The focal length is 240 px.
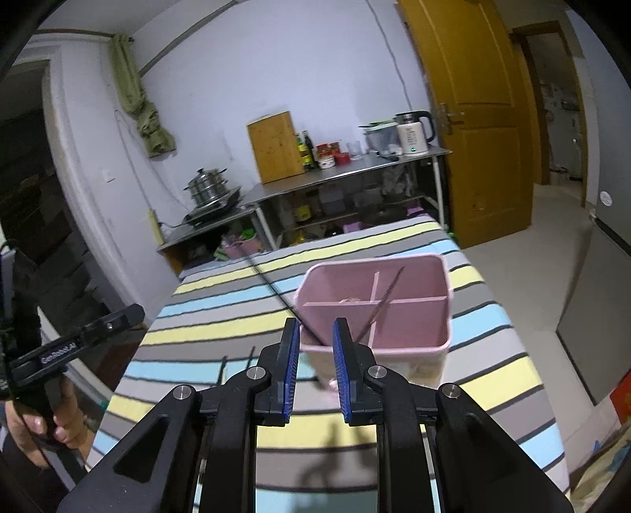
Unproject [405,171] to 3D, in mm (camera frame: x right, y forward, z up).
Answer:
(594, 1403, 601)

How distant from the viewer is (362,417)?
6.4 cm

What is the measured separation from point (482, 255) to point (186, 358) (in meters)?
1.710

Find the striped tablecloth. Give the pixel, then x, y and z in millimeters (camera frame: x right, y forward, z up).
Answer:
[221,300], at (-221, 550, -86)

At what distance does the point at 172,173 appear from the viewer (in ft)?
5.133

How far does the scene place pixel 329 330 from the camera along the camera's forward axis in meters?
0.255

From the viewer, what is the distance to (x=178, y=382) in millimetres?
358

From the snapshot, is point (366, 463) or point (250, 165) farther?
point (250, 165)

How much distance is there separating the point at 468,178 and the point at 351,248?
1.193 metres

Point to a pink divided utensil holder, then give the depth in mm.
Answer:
(410, 328), 224 mm

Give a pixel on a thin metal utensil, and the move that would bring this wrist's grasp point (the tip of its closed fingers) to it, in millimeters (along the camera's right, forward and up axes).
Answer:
(383,301), offset (65, 91, 2)

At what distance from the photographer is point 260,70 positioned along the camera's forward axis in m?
1.213

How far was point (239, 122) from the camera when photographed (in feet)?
4.629

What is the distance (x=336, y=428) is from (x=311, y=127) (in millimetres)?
1625

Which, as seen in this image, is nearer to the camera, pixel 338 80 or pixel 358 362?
pixel 358 362

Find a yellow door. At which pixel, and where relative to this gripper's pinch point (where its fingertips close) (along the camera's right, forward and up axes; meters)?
(473, 118), offset (0.951, 0.883, 0.900)

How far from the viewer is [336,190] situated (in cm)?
153.4

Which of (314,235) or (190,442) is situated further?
(314,235)

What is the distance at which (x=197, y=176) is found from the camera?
1.309 m

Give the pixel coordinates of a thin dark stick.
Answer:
[282, 299]

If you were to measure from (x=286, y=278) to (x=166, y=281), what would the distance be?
1.252 meters

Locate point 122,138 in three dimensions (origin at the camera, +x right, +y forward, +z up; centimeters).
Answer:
(-125.9, 106.7, 83.4)
